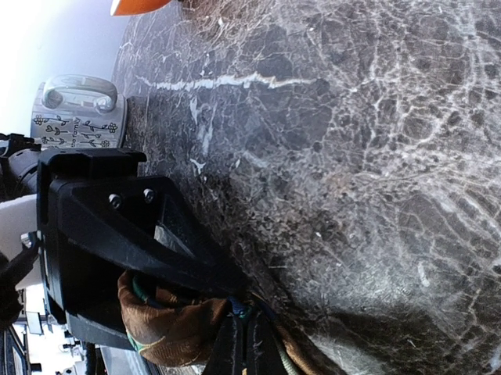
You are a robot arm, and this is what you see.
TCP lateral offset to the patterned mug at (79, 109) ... left: 18.8 centimetres
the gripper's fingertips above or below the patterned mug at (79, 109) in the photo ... below
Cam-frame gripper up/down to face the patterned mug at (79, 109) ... up
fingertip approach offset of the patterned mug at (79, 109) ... 20.8 centimetres
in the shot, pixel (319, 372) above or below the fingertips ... below
